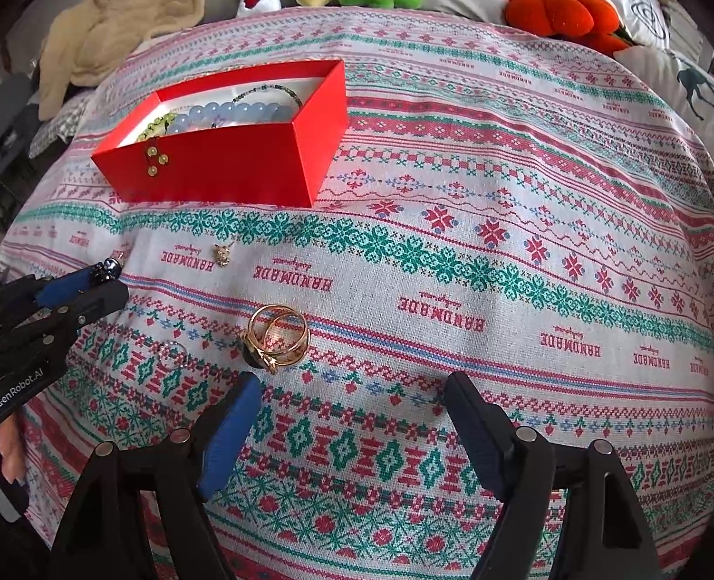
<question>Depth to the spot at [316, 80], please.
1) 34.8 cm 2) 16.1 cm</question>
<answer>2</answer>
<question>Between the spot at [333, 175] and the spot at [241, 346], which is at greater depth?
1) the spot at [241, 346] 2) the spot at [333, 175]</question>
<answer>2</answer>
<question>40 cm — is the spot at [392, 191] closer than that to the camera?
1) No 2) Yes</question>
<answer>2</answer>
<question>what's the real distance the spot at [305, 544] to the spot at [392, 191]
1) 60.0 cm 2) 17.9 cm 3) 32.7 cm</question>
<answer>2</answer>
<question>Please tell me the depth of the spot at [305, 544] as seen from the camera.
1) 2.2 cm 2) 14.0 cm 3) 4.0 cm 4) 7.5 cm</question>
<answer>4</answer>
<question>If I'm looking through this camera, how far away is the spot at [304, 77]?
1) 16.5 cm 2) 8.8 cm</question>
<answer>1</answer>
<question>how far away is the spot at [517, 168] from the camera in this shot
1) 16.2 cm 2) 27.0 cm</question>
<answer>1</answer>
<question>I want to know how far the spot at [241, 346] is from the spot at [517, 168].
1) 19.5 cm 2) 12.0 cm 3) 7.4 cm</question>
<answer>1</answer>
